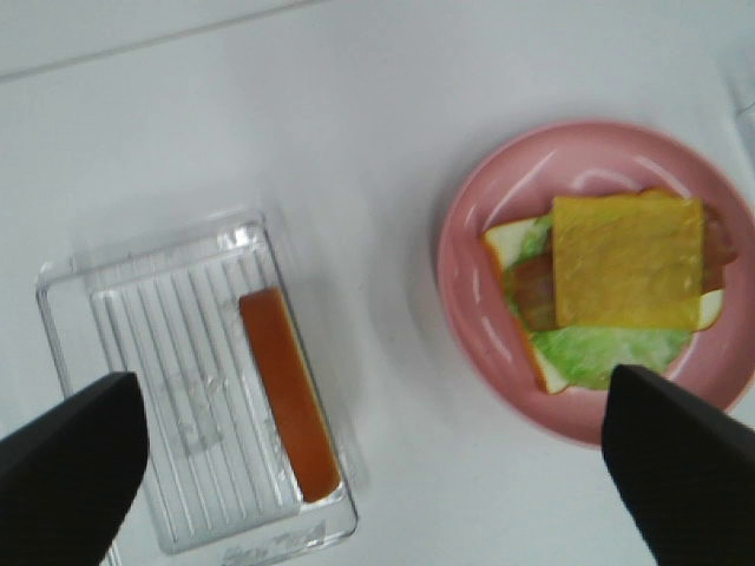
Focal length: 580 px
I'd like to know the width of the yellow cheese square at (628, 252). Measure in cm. 8.8
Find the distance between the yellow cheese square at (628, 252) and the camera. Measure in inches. 13.9
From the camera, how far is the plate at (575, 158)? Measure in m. 0.390
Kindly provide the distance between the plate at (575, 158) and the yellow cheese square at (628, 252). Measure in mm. 76
